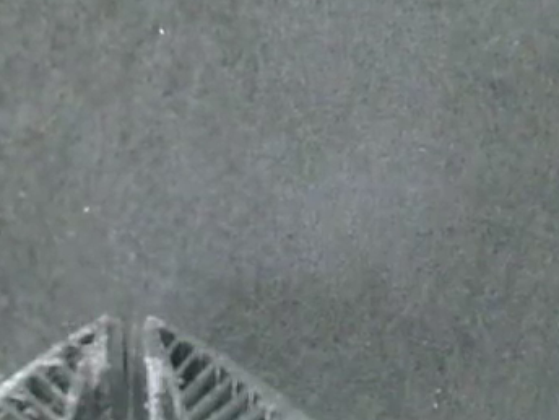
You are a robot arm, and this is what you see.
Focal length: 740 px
Does the spot at pixel (145, 218) sit beyond the 400 millimetres mark from the camera?
No
Give the depth of the spot at pixel (394, 279) relative to the camera. Report lengths in mm.
Roughly 175 millimetres
Can you measure the spot at pixel (558, 30) to the spot at pixel (181, 376) in mm?
Roughly 134 millimetres
Depth to the spot at pixel (181, 376), please. Report lengths in mm.
Roughly 114 millimetres
